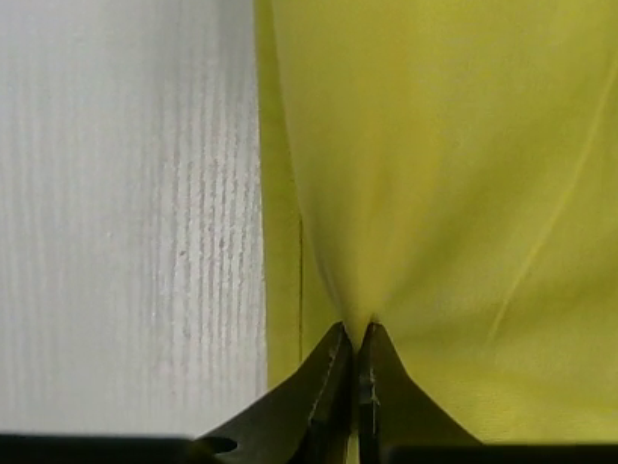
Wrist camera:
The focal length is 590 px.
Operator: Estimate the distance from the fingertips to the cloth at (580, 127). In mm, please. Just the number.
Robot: 102
